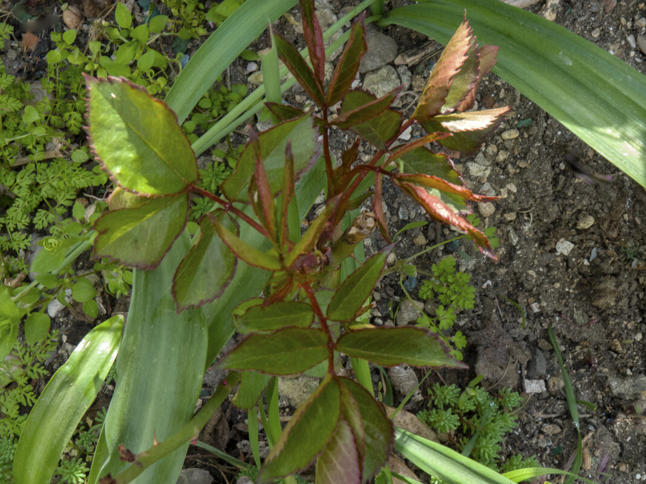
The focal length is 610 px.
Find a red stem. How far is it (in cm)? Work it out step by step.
Pixel: (323, 324)
Endpoints: (307, 283), (333, 373)
Span in the image = √((333 - 307)² + (373 - 283)²) = 94 px
Actual span ≈ 2.9 cm
Distance from the camera = focal length · actual span / span in the image = 610 · 2.9 / 94 = 18.8 cm
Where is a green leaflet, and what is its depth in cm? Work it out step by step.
Pixel: (138, 138)
Endpoints: (85, 77), (182, 190)
Span in the image = √((182 - 85)² + (190 - 77)²) = 149 px
Actual span ≈ 4.4 cm
Distance from the camera = focal length · actual span / span in the image = 610 · 4.4 / 149 = 18.0 cm
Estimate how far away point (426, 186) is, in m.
0.186
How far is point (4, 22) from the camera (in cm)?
40.9
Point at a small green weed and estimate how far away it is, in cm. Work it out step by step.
Pixel: (475, 421)
Endpoints: (429, 391), (538, 463)
Span in the image = √((538 - 429)² + (463 - 391)²) = 131 px
Actual span ≈ 7.5 cm
Distance from the camera = focal length · actual span / span in the image = 610 · 7.5 / 131 = 34.9 cm
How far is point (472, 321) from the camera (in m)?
0.373
